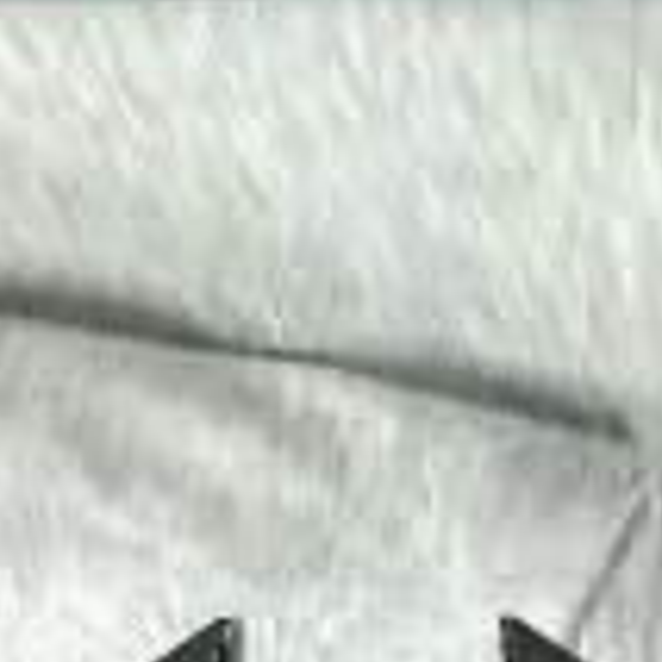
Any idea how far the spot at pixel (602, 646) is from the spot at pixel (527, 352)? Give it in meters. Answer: The distance is about 0.052 meters.
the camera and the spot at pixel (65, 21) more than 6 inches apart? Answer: Yep
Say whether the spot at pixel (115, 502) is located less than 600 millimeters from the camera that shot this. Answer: Yep
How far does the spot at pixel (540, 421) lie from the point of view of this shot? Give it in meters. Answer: It's 0.239 meters away.
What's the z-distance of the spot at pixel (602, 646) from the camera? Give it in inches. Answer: I'd say 9.5 inches.
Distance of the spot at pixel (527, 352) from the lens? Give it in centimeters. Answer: About 23.5 centimeters from the camera.
